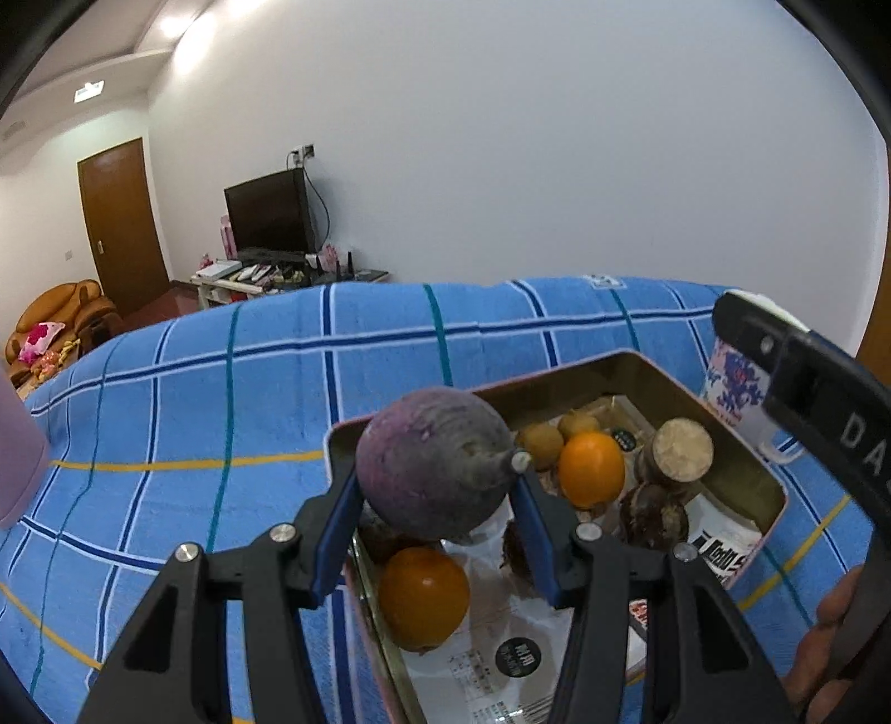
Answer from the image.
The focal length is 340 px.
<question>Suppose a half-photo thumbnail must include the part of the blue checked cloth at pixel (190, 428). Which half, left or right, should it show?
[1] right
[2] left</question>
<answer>2</answer>
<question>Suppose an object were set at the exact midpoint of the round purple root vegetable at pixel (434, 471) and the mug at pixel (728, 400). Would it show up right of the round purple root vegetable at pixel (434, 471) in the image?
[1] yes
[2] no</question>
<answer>1</answer>
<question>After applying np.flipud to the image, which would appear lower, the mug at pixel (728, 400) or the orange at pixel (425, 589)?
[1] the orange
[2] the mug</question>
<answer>2</answer>
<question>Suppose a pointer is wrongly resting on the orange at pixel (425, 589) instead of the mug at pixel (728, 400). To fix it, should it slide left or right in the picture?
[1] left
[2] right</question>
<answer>2</answer>
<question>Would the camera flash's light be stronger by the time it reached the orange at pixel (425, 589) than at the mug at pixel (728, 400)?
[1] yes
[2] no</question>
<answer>1</answer>
